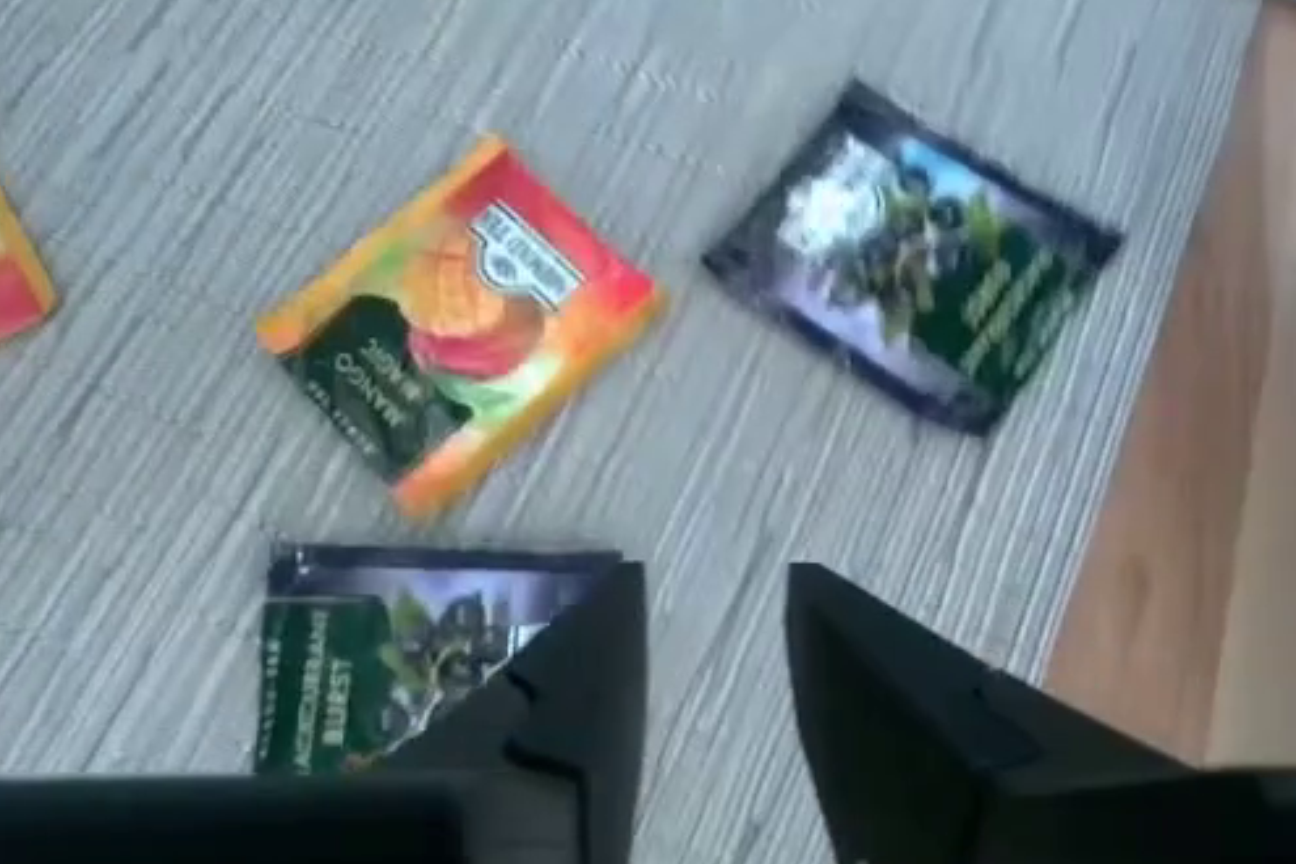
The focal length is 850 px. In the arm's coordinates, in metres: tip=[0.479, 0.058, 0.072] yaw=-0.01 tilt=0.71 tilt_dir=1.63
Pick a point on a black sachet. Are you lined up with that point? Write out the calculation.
Black sachet: pixel (412, 655)
Spot straight below the gripper: (720, 658)
Gap right in the picture ≈ -0.063 m
Gap up in the picture ≈ 0.000 m
Picture right, in the arm's axes = (cos(yaw), sin(yaw)) = (cos(-0.01), sin(-0.01)) = (1.000, -0.010)
Picture up, in the arm's axes = (-sin(yaw), cos(yaw)) = (0.010, 1.000)
Move = gap right × picture right + gap up × picture up = -0.063 × (1.000, -0.010) + 0.000 × (0.010, 1.000) = (-0.063, 0.001) m
New position = tip + move = (0.479, 0.058) + (-0.063, 0.001) = (0.416, 0.059) m
Distance to move = √((-0.063)² + 0.001²) = 0.063 m
Lined up (within 0.02 m)? 0.063 ≥ 0.02, so no
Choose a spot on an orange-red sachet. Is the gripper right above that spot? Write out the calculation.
Orange-red sachet: pixel (454, 320)
Spot straight below the gripper: (720, 658)
Gap right in the picture ≈ -0.060 m
Gap up in the picture ≈ 0.076 m
Picture right, in the arm's axes = (cos(yaw), sin(yaw)) = (cos(-0.01), sin(-0.01)) = (1.000, -0.010)
Picture up, in the arm's axes = (-sin(yaw), cos(yaw)) = (0.010, 1.000)
Move = gap right × picture right + gap up × picture up = -0.060 × (1.000, -0.010) + 0.076 × (0.010, 1.000) = (-0.059, 0.077) m
New position = tip + move = (0.479, 0.058) + (-0.059, 0.077) = (0.420, 0.135) m
Distance to move = √((-0.059)² + 0.077²) = 0.097 m
Lined up (within 0.02 m)? 0.097 ≥ 0.02, so no
